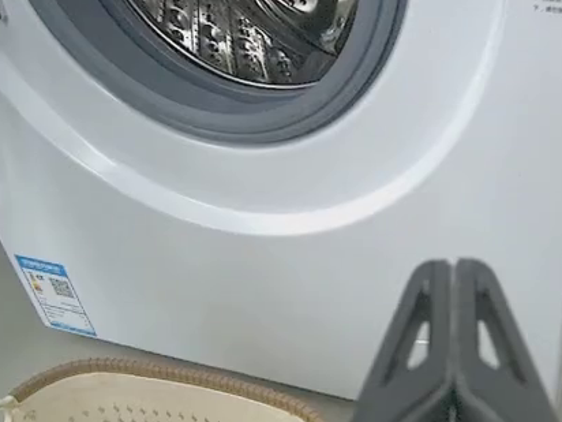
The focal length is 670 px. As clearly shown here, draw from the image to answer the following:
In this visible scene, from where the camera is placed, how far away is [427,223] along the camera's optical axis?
51.1 cm

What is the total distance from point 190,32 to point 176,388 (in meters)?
0.32

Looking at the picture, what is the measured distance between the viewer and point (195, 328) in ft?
2.42

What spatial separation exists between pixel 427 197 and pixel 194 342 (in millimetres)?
359

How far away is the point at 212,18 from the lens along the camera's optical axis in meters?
0.65

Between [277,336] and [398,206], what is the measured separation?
0.759 feet

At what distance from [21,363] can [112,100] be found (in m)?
0.40

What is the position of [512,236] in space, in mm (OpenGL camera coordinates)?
(171, -18, -481)

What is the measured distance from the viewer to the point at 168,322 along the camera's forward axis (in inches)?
29.62

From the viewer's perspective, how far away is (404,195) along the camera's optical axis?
0.51 meters

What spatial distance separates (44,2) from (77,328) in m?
0.39

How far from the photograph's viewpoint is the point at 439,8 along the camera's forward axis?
1.424 ft

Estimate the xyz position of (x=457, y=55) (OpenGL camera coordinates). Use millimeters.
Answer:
(118, 106, -443)

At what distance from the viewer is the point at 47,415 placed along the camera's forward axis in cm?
63.0

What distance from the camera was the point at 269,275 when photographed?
24.92 inches

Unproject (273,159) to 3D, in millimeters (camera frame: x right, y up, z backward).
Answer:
(-5, 43, -574)

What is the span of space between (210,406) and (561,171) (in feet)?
1.17

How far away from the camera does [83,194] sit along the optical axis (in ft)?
2.26
